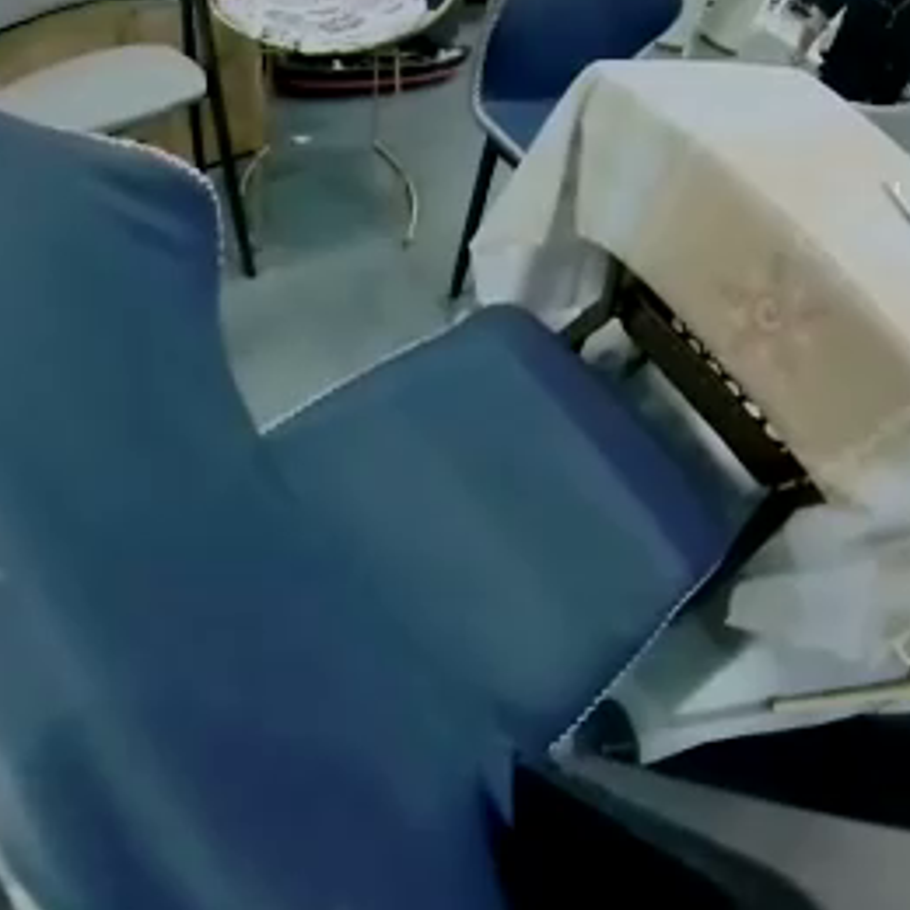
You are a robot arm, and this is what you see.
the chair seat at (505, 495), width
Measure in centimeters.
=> 33.7 cm
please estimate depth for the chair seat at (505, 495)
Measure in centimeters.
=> 44.7 cm
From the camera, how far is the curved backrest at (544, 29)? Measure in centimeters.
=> 63.1 cm
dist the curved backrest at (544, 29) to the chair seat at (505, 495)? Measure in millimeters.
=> 746 mm
